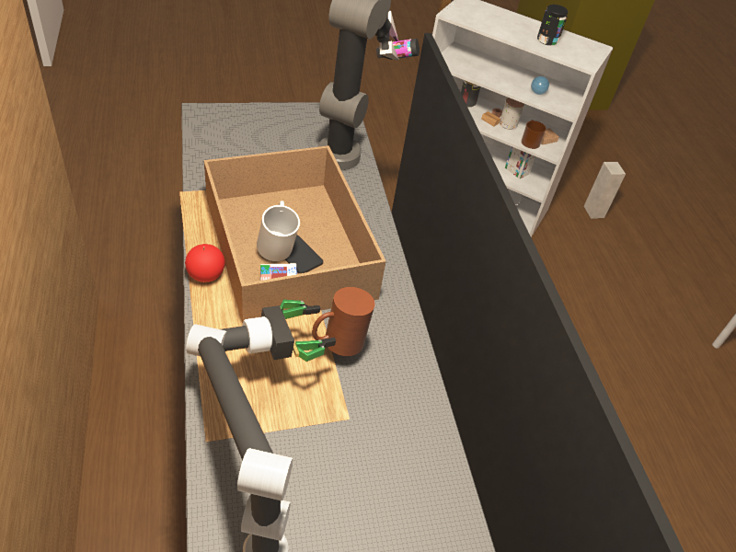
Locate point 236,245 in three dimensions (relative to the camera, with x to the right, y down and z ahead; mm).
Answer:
(-298, -70, 1579)

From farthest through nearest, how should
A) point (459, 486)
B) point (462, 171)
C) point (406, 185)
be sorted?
point (406, 185) → point (462, 171) → point (459, 486)

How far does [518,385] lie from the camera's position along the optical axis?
144.7cm

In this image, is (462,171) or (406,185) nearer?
(462,171)

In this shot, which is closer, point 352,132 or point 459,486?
point 459,486

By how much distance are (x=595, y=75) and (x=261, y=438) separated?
6.484ft

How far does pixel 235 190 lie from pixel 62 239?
0.605m

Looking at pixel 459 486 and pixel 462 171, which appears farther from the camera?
pixel 462 171

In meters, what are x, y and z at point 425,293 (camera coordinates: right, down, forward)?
(0.171, 0.053, 2.068)

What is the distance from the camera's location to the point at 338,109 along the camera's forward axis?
1696 mm

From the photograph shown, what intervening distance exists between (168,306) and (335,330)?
1327 millimetres

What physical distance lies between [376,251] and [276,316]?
0.924 ft

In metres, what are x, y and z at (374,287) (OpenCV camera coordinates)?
(0.015, 0.025, 1.484)

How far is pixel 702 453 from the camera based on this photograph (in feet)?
7.592

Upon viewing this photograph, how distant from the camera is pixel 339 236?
1.636 meters

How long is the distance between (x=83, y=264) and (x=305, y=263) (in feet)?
3.344

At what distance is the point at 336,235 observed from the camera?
1.639 m

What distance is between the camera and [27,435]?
149.3cm

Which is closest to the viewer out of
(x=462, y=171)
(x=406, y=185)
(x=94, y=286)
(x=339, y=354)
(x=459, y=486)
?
(x=459, y=486)

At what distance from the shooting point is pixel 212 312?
56.78 inches

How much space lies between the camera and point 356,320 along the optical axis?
4.240 feet

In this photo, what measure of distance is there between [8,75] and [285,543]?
1159mm

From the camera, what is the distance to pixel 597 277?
2.836 metres
